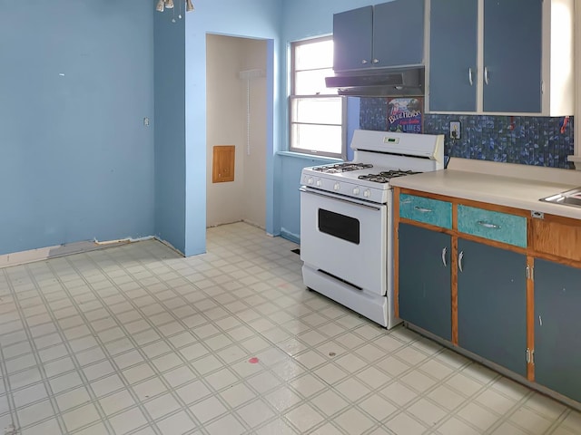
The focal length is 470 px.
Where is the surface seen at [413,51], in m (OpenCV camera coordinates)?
(0.81, -1.09, 3.05)

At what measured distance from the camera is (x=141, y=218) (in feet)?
16.1

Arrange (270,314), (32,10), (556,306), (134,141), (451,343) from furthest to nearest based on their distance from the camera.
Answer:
(134,141)
(32,10)
(270,314)
(451,343)
(556,306)

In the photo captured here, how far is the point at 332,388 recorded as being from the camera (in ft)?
7.75

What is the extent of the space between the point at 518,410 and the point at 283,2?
4.12m

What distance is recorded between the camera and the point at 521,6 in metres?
2.44

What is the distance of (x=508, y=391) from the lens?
7.63 feet

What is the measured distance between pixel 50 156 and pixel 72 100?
56 cm

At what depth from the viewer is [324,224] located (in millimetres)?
3332

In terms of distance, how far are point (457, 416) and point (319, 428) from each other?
647 mm

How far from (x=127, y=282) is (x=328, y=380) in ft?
6.92

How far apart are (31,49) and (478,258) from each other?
4.01 m

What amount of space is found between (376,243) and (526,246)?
0.92m

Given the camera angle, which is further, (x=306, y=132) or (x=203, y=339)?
(x=306, y=132)

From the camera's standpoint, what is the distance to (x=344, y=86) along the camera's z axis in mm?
3467

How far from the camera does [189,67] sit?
4.21 metres

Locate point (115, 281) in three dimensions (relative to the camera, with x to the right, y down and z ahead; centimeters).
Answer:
(-145, 53, 386)

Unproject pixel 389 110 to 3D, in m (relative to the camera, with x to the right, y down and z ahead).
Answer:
(0.78, -0.84, 3.64)

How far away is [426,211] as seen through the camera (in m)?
2.67

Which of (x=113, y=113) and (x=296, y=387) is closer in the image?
(x=296, y=387)

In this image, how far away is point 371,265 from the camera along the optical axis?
9.69 feet

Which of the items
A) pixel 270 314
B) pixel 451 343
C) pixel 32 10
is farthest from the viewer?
pixel 32 10

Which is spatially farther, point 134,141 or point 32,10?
point 134,141
